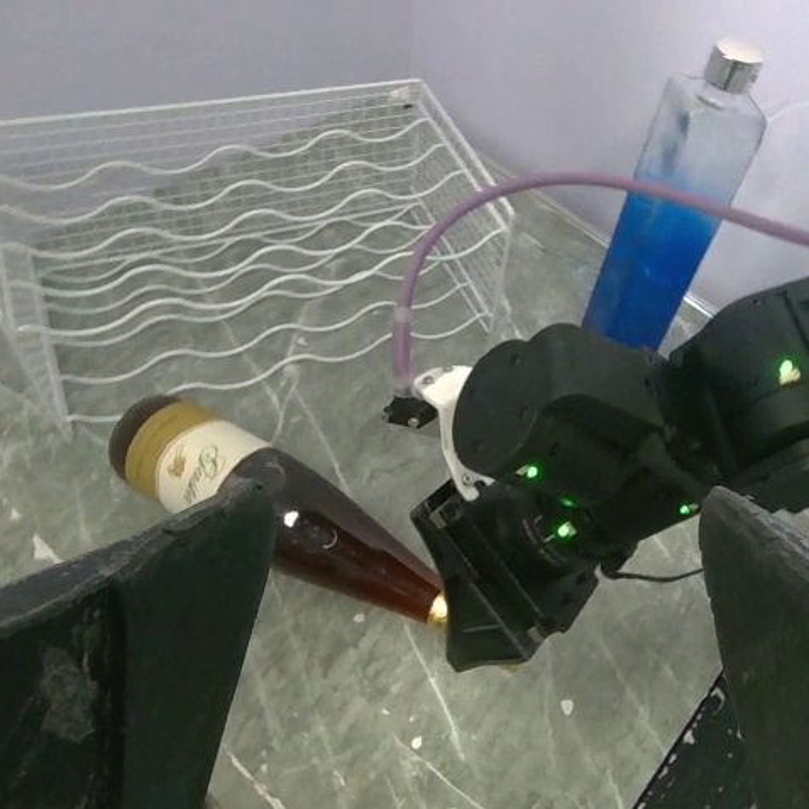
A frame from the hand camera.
Seen from the camera, does reaching the wine bottle near (180, 452) from its left put the hand between the blue bottle near (708, 127) and the wine bottle near (180, 452)?
no
If the blue bottle near (708, 127) were moved to the opposite side of the gripper, would it then be to the right of the gripper from the camera's view?
no
Suppose the planner flips the frame vertically. Which side, right or left, holds the wine bottle near (180, 452)?
left
